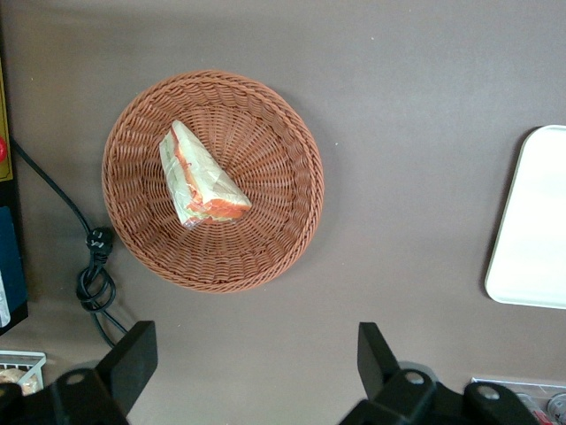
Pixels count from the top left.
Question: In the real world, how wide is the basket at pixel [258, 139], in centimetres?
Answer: 28.8 cm

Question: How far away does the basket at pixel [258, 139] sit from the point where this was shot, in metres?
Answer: 0.467 m

